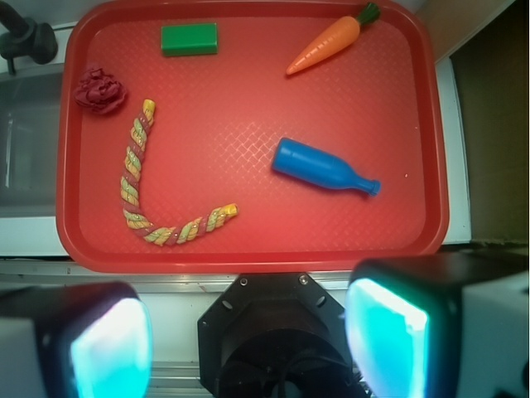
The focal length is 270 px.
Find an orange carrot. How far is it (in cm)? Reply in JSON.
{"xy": [328, 46], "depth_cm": 26.8}
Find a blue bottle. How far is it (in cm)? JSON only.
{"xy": [323, 167], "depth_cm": 25.1}
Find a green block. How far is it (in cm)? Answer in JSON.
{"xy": [190, 40], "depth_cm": 27.3}
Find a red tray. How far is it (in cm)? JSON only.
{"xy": [248, 249], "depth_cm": 27.3}
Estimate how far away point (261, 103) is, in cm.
28.1
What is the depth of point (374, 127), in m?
0.28
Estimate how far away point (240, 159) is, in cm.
27.7
